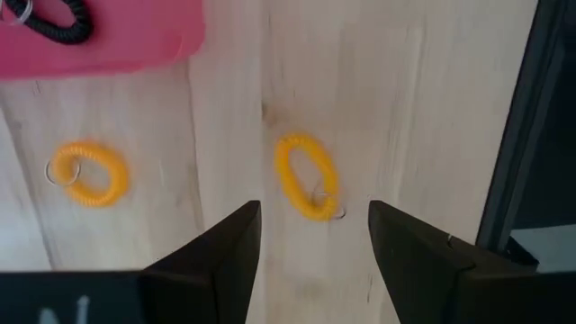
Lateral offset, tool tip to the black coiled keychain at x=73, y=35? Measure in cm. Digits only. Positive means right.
-14
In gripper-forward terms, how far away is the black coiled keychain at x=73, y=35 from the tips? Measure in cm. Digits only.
9
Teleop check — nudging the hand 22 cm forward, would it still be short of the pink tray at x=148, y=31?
no
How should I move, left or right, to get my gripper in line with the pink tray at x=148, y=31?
left
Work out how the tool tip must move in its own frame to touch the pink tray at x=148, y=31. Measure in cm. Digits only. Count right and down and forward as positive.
(-10, -7, 10)
